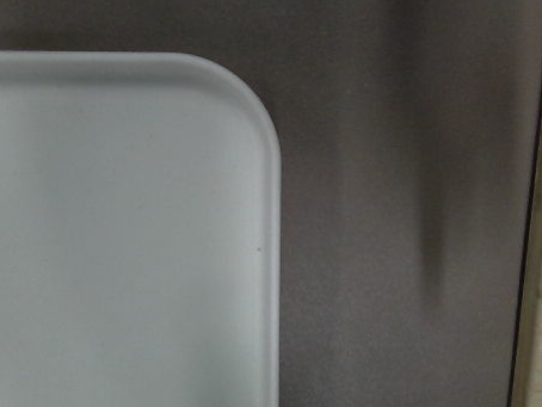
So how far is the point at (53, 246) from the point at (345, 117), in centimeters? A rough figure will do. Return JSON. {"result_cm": 12}
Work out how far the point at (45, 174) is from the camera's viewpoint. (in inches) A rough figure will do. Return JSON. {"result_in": 8}
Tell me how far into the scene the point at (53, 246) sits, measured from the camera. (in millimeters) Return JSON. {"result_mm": 205}
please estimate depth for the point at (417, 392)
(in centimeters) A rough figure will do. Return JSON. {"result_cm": 21}
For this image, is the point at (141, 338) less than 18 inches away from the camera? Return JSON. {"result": true}
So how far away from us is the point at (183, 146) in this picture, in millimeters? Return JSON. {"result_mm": 196}
